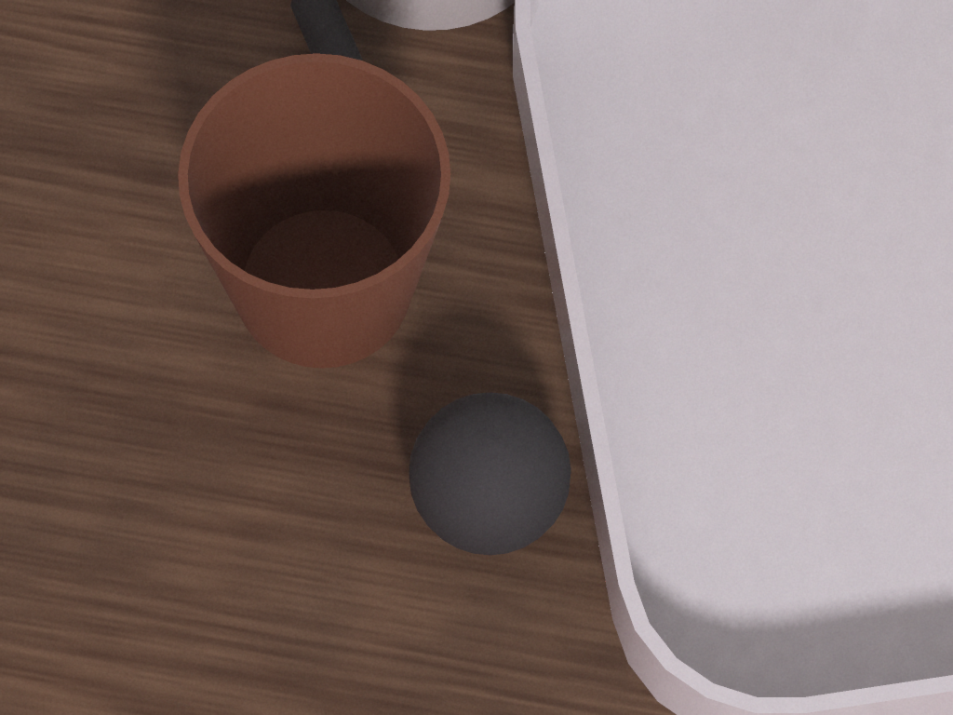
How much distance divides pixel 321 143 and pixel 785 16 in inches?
7.09

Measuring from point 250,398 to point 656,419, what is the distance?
0.444ft

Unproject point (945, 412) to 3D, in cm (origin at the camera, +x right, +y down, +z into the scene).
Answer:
(15.6, 1.8, 102.6)

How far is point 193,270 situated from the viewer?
3.431 feet

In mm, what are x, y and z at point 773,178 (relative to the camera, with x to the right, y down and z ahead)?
(102, -62, 1059)

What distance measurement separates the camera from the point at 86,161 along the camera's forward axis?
106.1 cm

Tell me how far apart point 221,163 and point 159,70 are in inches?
3.68

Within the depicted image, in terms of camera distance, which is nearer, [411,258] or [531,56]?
[411,258]

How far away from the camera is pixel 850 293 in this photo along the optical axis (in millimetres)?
1042

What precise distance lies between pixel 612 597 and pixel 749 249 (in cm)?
13.7

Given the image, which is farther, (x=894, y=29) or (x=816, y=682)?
(x=894, y=29)

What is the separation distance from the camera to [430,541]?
1.009 meters

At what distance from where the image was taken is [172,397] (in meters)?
1.027

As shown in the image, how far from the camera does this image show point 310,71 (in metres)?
0.984

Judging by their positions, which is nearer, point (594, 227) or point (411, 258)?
point (411, 258)

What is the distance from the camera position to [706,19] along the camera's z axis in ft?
3.552

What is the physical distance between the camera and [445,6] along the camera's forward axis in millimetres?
1068
